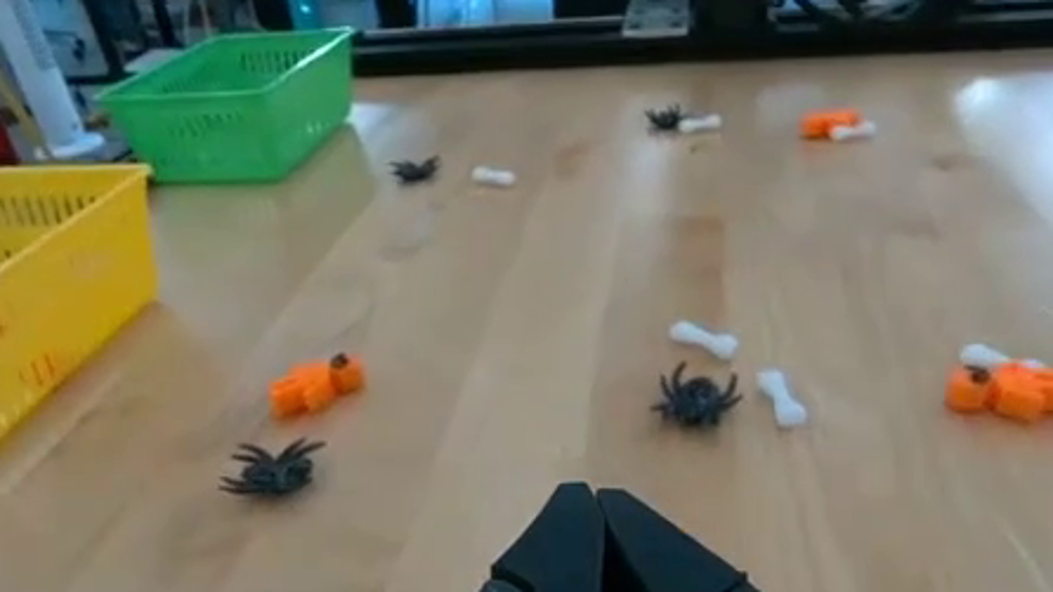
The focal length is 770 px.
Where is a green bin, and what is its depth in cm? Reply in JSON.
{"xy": [234, 109], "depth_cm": 42.4}
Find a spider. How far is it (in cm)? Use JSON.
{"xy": [695, 402], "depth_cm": 24.7}
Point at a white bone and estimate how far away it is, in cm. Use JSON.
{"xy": [685, 333], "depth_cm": 28.1}
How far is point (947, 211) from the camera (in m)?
0.348
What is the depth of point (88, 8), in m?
3.488
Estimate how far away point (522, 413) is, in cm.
25.5
